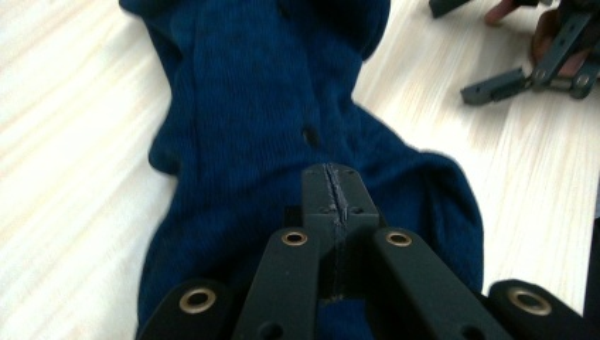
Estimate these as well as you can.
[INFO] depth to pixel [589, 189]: 23.2 cm
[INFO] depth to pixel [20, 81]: 19.7 cm
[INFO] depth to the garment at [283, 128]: 15.2 cm
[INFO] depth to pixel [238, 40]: 16.4 cm
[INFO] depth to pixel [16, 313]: 15.4 cm
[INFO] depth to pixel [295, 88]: 16.5 cm
